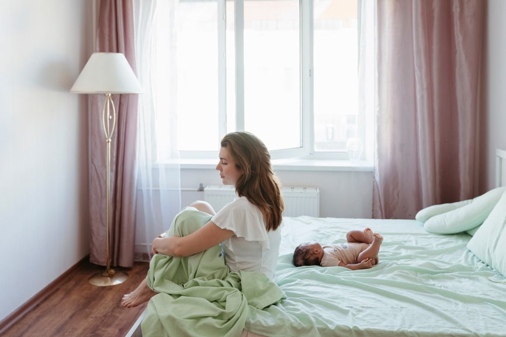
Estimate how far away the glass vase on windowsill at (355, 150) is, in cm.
368.2
